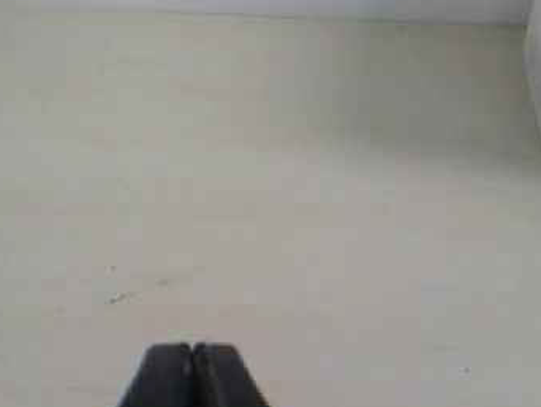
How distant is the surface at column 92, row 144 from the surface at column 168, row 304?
147 millimetres.
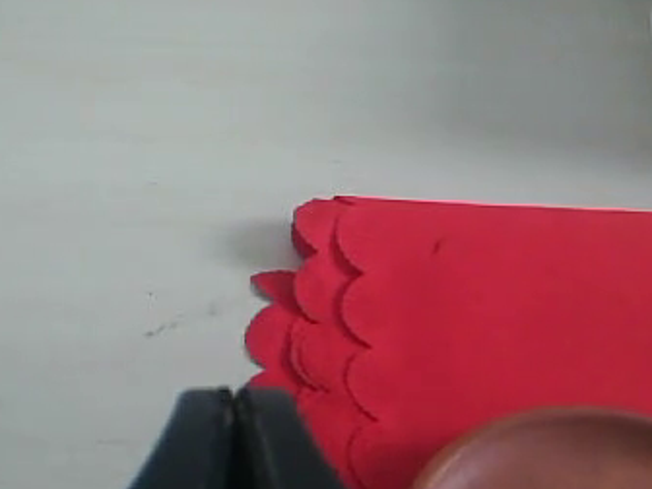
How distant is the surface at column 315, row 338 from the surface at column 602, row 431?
104 millimetres.
